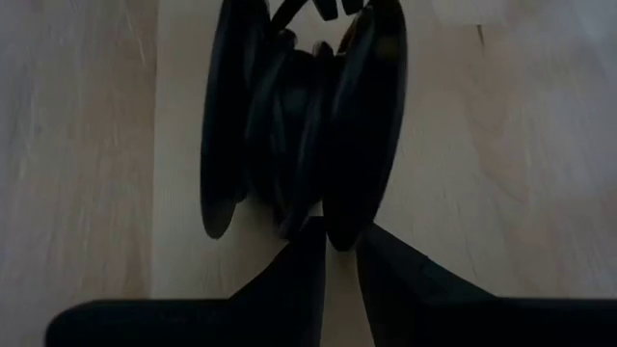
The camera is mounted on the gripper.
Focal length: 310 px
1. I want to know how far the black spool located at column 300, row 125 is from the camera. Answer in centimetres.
about 7.6 centimetres
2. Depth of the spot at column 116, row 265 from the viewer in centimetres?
about 9.7 centimetres
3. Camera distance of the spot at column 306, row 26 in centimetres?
about 13.5 centimetres
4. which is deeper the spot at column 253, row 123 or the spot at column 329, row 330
the spot at column 329, row 330
